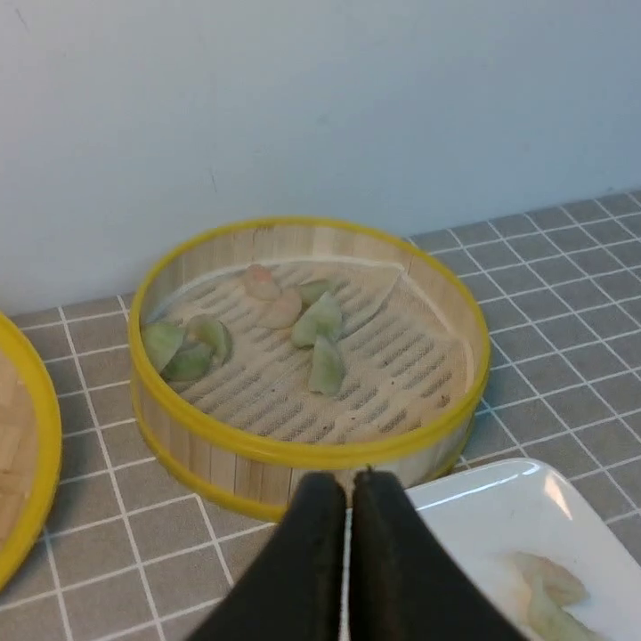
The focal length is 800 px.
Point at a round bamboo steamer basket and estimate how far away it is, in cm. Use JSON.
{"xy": [242, 430], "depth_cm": 49.5}
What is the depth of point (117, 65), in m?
0.565
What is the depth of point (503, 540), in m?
0.537
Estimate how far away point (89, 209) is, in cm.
62.9
